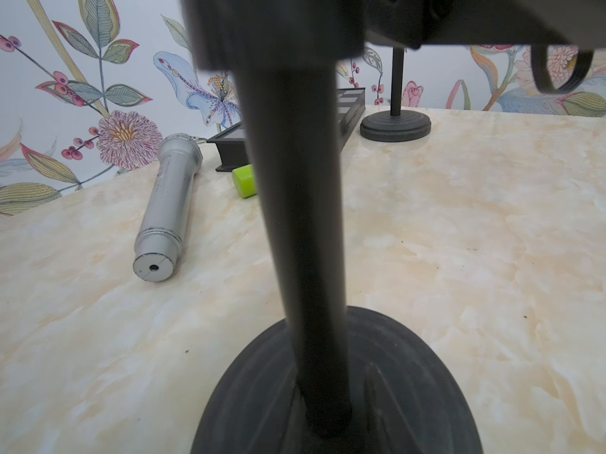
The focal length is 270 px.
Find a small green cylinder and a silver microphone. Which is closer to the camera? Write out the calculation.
Small green cylinder: at (244, 181), depth: about 28.4 cm
Silver microphone: at (165, 205), depth: about 23.5 cm
Depths: 23.5 < 28.4
Closer: silver microphone
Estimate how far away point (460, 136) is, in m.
0.392
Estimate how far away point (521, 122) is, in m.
0.425
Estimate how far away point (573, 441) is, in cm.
10.8
